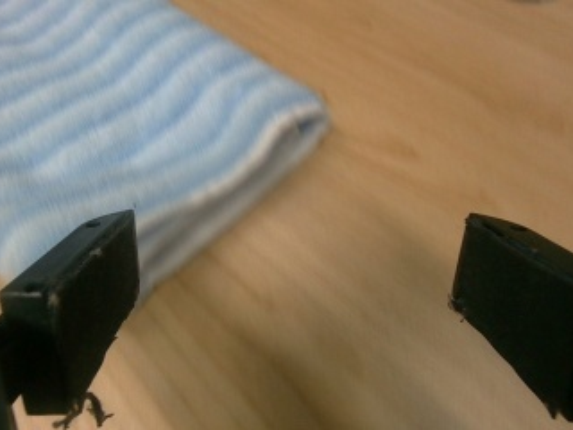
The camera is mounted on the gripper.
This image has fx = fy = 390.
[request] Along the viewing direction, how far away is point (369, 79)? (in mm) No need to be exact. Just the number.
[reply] 203
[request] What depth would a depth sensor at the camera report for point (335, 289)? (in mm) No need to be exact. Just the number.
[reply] 148
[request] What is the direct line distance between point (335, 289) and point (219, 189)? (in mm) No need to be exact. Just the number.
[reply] 60
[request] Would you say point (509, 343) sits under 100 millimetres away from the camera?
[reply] Yes
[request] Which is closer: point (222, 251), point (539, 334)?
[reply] point (539, 334)
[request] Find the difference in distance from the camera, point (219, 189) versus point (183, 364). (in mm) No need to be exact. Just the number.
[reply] 24
